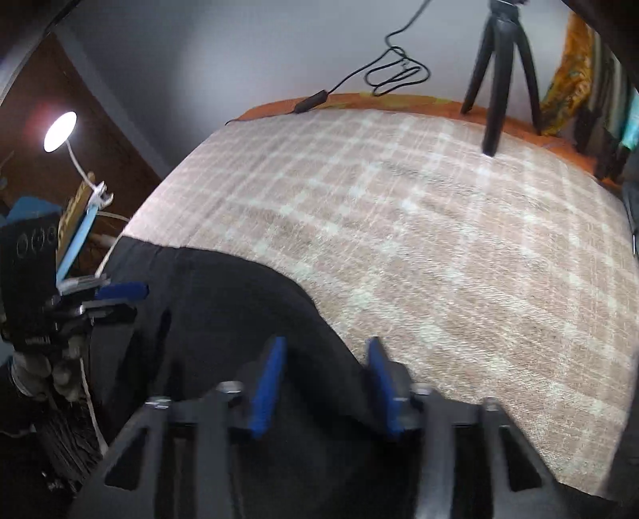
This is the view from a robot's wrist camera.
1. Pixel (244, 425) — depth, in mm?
Around 63 mm.
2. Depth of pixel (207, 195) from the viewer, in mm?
Around 279 mm.
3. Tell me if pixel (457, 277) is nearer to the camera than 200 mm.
Yes.
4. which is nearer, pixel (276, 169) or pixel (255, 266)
Pixel (255, 266).
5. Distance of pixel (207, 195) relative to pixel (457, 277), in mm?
Around 291 mm.
